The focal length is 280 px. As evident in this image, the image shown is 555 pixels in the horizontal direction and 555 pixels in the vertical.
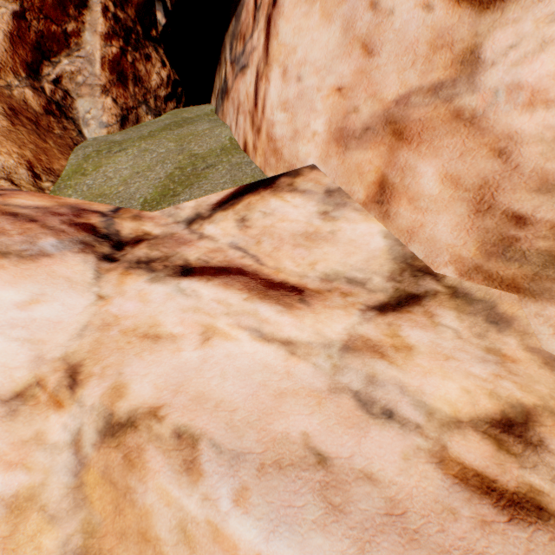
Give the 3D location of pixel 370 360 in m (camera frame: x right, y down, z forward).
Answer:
(0.86, 0.76, 2.55)

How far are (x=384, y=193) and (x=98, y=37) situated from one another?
9.88 meters

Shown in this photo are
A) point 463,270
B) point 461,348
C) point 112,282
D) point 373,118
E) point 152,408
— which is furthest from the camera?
point 373,118

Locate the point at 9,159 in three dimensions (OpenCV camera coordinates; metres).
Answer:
(-5.94, -2.60, 6.14)

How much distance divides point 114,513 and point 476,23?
5347 millimetres

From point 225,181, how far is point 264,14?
3378mm

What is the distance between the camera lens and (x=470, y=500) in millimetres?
1653

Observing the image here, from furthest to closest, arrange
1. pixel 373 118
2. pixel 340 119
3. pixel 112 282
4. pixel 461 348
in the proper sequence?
pixel 340 119, pixel 373 118, pixel 112 282, pixel 461 348

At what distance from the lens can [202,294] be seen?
3.21 m

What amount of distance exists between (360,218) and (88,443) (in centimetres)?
383

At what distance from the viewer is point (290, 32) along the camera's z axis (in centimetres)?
488

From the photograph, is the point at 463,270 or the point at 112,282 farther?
the point at 112,282

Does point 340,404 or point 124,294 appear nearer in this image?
point 340,404

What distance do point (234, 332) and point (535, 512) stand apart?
95.0 inches

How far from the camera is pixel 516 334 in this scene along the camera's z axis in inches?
105

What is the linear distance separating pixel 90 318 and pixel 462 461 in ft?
11.4

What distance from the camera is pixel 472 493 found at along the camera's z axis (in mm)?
1683

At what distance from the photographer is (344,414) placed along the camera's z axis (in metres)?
2.12

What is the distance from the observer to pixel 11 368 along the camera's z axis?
2.47 meters

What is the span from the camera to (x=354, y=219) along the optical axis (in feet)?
12.8

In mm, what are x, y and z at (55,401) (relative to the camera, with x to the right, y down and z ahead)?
(-1883, 1046, 2350)

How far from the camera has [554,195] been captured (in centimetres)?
240
